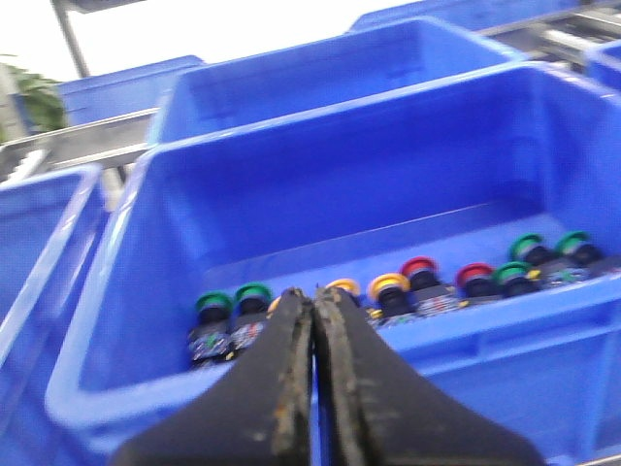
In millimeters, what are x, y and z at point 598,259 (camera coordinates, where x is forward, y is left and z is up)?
(428, -256, -43)

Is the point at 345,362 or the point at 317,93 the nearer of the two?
the point at 345,362

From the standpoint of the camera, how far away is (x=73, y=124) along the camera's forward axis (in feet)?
4.950

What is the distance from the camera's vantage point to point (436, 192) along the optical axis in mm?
554

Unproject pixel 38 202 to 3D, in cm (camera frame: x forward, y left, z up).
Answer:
(48.8, 27.8, 0.9)

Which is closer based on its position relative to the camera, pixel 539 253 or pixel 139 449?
pixel 139 449

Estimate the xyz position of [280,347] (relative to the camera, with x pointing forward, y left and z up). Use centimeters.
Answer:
(8.7, 0.6, -2.5)

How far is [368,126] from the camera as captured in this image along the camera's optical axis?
50.0 cm

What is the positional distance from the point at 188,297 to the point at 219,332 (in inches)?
2.48

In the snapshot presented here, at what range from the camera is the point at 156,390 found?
0.746 ft

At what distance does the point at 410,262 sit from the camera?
1.525 ft

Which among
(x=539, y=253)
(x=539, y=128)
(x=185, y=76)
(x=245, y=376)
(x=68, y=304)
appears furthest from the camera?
(x=185, y=76)

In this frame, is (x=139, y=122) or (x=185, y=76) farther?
(x=139, y=122)

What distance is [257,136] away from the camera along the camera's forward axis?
19.24 inches

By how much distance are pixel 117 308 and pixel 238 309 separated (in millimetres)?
165

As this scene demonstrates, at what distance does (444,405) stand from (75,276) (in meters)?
0.351

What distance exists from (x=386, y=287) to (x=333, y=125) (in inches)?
6.86

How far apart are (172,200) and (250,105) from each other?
0.357m

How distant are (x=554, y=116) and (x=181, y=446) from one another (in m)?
0.504

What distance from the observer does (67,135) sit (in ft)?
3.711

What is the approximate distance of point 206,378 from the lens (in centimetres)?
22.8

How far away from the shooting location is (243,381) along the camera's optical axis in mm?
75

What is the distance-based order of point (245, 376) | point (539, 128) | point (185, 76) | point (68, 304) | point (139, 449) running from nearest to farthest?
point (139, 449)
point (245, 376)
point (68, 304)
point (539, 128)
point (185, 76)
